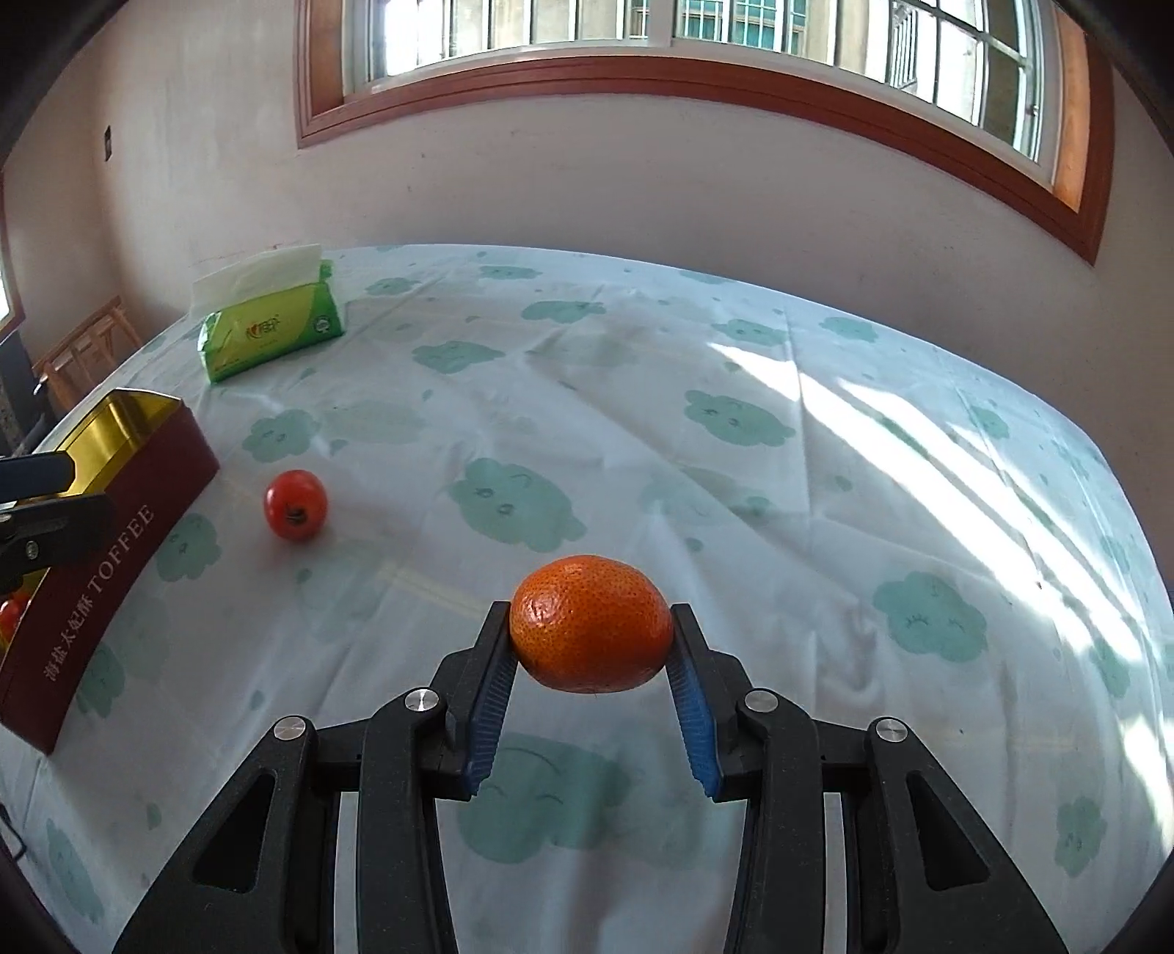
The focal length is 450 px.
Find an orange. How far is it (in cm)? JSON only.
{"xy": [588, 621], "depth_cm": 9.5}
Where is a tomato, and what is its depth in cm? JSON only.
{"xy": [295, 498], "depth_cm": 16.4}
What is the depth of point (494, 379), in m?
0.27
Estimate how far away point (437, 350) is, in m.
0.29
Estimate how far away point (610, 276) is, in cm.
40.4
